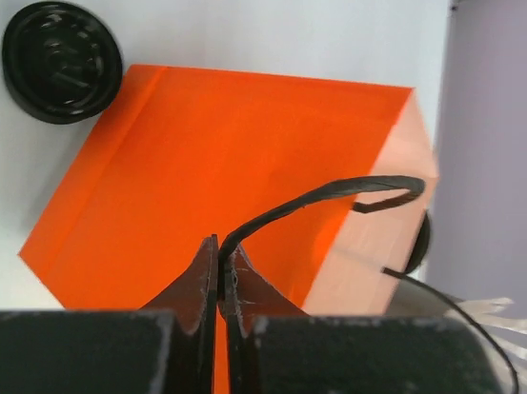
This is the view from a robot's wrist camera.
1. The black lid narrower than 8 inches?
Yes.
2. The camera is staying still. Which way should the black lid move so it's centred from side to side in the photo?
Right.
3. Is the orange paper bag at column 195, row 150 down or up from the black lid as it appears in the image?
Down.
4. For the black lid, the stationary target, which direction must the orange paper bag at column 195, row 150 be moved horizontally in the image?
Left.
